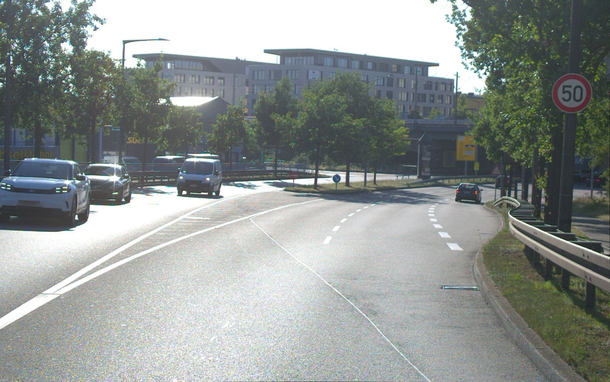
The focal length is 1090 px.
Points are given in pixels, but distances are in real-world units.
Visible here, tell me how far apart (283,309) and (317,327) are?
149 centimetres

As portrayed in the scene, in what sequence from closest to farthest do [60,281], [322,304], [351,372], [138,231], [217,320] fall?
[351,372], [217,320], [322,304], [60,281], [138,231]

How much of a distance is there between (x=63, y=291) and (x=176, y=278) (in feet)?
7.44

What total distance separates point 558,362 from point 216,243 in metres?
14.8

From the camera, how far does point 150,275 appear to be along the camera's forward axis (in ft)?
50.9

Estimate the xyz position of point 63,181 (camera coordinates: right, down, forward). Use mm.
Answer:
(-5933, -126, 26983)

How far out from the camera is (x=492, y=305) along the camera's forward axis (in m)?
13.6

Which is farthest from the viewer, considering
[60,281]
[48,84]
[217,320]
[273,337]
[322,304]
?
[48,84]

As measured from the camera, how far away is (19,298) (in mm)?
12330

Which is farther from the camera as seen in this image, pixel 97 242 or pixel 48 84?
pixel 48 84

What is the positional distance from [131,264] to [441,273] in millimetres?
5070

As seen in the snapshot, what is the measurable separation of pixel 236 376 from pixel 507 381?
6.91 ft

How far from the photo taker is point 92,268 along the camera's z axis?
52.8ft

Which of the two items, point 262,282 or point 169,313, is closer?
point 169,313

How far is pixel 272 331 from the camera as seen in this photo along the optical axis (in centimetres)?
1045

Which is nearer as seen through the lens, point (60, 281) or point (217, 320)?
point (217, 320)

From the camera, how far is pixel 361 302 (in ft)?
43.9

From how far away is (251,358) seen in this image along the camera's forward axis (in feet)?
30.0

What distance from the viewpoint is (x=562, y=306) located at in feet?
39.9

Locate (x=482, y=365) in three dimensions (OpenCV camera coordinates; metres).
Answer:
(1.50, 1.47, 9.08)

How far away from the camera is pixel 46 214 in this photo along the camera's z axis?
26.9 m

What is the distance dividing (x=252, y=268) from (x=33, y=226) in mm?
9485

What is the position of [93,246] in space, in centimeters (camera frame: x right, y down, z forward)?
(-388, 110, 2017)
